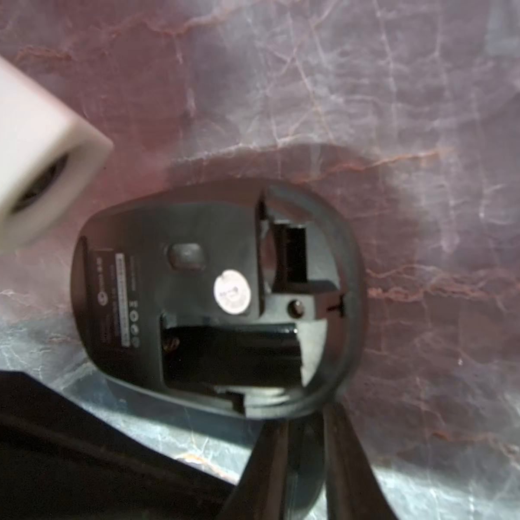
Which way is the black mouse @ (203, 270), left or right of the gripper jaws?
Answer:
Pretty sure it's left.
